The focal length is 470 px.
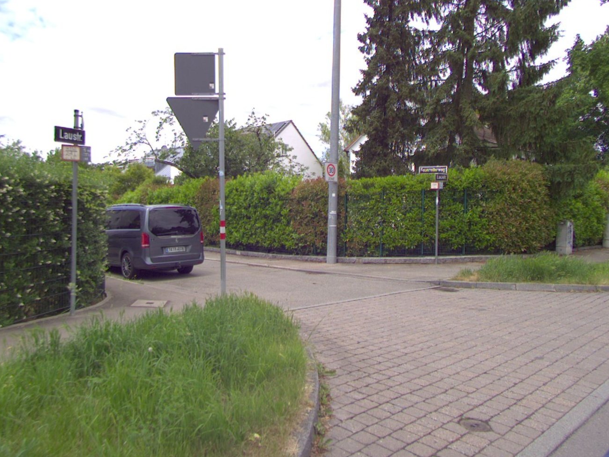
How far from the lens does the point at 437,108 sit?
17.4m

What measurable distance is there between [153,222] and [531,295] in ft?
27.5

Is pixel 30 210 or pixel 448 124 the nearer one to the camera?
pixel 30 210

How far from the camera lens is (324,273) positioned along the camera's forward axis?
13.0m

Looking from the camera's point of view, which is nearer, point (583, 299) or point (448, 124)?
point (583, 299)

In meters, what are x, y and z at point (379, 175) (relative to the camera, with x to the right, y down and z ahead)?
(2.40, -1.65, 15.28)

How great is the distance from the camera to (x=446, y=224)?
557 inches

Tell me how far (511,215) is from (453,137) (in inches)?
139

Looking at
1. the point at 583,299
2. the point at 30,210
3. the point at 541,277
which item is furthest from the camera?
the point at 541,277

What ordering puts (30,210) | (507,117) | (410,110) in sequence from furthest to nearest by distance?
1. (410,110)
2. (507,117)
3. (30,210)

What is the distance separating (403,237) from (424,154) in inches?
168

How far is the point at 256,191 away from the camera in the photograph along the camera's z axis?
17.6 m

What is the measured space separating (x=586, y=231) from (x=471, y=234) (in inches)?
262

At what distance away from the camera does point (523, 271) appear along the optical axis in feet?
36.0

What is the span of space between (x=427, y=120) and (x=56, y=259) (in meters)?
14.6

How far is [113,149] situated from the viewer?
75.2 feet

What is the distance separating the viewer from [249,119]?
21573 mm

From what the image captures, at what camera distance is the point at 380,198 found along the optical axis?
47.6 feet

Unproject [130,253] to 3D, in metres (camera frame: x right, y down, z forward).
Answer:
(-4.53, 0.63, 11.76)

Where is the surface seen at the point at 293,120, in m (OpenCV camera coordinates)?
(-1.06, -9.65, 42.85)

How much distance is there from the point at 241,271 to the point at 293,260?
10.3ft

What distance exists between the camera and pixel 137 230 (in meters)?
11.5
